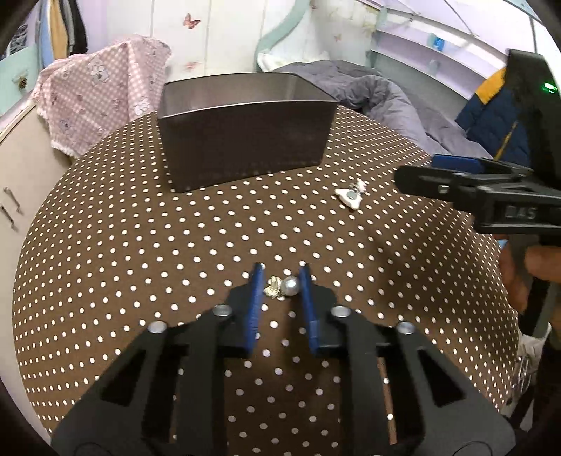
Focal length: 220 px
farther of the box near (245, 140) and pixel (187, 271):
The box near (245, 140)
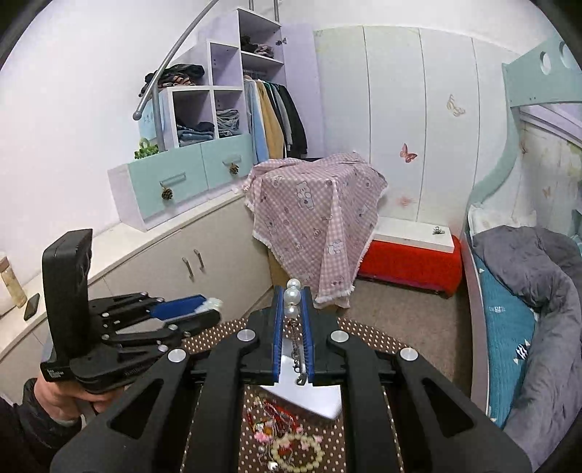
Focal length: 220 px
farther of pixel (363, 114) and pixel (315, 325):
Pixel (363, 114)
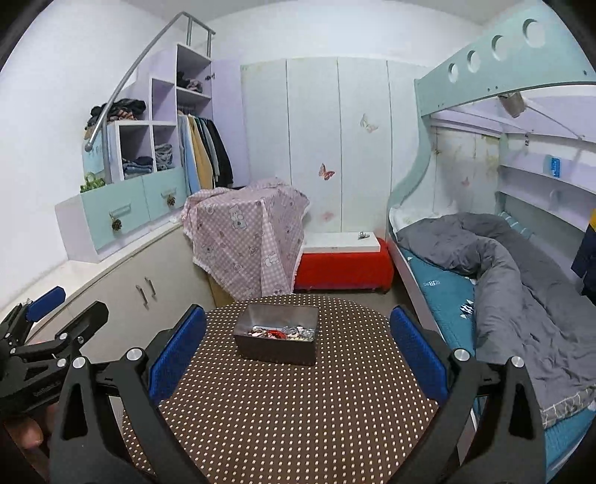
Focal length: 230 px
farther of the jewelry near (282, 332) and the box near (275, 352):
The jewelry
